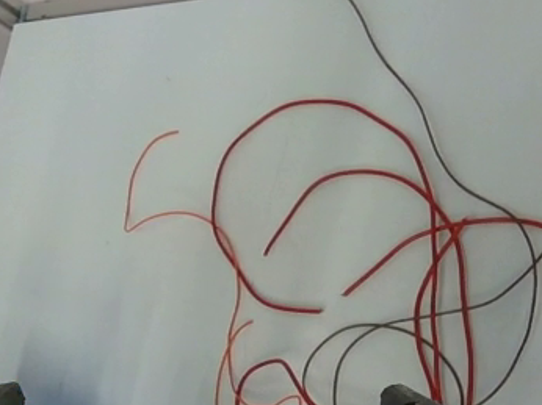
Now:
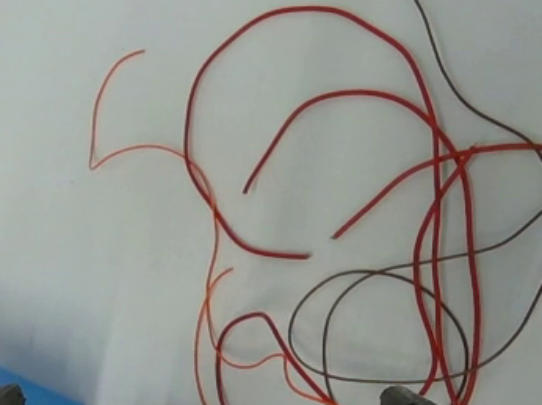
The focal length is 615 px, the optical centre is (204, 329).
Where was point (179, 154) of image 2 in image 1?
[207, 220]
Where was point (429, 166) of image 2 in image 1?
[427, 235]
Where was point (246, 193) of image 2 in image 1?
[266, 255]
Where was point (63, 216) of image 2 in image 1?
[97, 272]
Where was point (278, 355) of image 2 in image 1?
[293, 397]
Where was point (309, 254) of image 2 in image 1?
[321, 309]
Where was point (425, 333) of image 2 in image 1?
[425, 379]
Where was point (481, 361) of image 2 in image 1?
[475, 404]
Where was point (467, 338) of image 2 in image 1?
[462, 384]
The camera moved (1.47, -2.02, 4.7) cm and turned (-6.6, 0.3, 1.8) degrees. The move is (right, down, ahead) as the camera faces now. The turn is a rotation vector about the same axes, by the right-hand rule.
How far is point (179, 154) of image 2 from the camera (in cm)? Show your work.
Same point in image 1: (207, 220)
Lens distortion: small
With the camera's turn undone = (207, 220) rotated by (6.6, -0.3, -1.8) degrees = (199, 145)
Shift in x = 199 − 179 = 20 px
Pixels from centre = 199 − 204 = -5 px
Depth = (focal length × move right − pixels from centre × move ahead) / shift = (615 × 1.47 − (-5) × 4.7) / 20 = (904.05 − (-23.5)) / 20 = 927.55 / 20 = 46.4 cm
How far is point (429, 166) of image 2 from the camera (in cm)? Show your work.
Same point in image 1: (427, 235)
Lens distortion: small
With the camera's turn undone = (427, 235) rotated by (6.6, -0.3, -1.8) degrees = (425, 154)
Shift in y = 154 − 166 = -12 px
Pixels from centre = 154 − 329 = -175 px
Depth = (focal length × move down − pixels from centre × move ahead) / shift = (615 × (-2.02) − (-175) × 4.7) / (-12) = (-1242.3 − (-822.5)) / (-12) = -419.8 / (-12) = 35.0 cm
